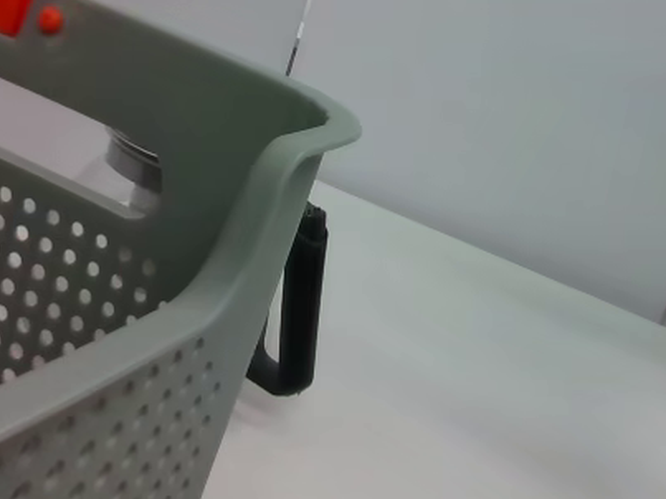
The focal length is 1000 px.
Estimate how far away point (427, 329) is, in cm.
65.8
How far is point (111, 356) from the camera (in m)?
0.192
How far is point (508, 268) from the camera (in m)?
0.834
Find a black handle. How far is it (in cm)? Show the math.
Pixel: (288, 375)
Opposite edges: (273, 394), (327, 243)
Size in pixels = √((327 − 273)² + (394 − 243)²) = 160 px
Real size ≈ 7.7 cm
Distance from the camera = focal length × real size / size in pixels = 1000 × 7.7 / 160 = 48.1 cm
